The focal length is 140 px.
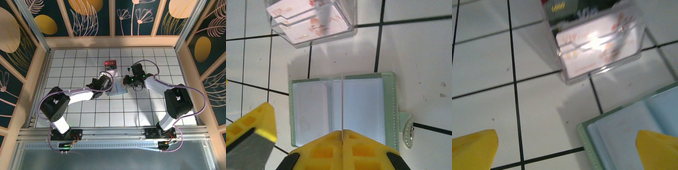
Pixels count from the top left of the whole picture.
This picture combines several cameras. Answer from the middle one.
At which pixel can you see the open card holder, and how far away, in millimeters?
(367,106), 149 millimeters

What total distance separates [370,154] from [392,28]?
127 mm

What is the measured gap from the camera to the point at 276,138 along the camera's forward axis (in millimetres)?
142

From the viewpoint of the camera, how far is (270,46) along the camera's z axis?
25.6cm

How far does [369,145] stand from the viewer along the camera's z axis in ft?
0.230

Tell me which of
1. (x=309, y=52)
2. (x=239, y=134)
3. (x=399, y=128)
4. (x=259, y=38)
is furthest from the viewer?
(x=259, y=38)

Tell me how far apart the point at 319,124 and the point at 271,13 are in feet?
0.502

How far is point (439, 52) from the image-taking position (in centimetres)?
12.4

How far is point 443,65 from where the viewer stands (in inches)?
4.84

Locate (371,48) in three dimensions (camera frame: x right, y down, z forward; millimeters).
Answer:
(37, -43, 157)

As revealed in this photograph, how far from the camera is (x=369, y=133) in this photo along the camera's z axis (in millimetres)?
148

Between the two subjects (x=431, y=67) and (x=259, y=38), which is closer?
(x=431, y=67)

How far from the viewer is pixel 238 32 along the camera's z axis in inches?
12.53

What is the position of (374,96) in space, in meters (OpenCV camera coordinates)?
(0.037, 0.011, 0.145)

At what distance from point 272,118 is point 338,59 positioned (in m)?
0.103

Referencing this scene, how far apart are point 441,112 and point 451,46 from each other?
0.191 ft

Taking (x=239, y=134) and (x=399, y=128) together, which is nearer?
(x=239, y=134)

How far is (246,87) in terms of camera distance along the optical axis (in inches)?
11.97
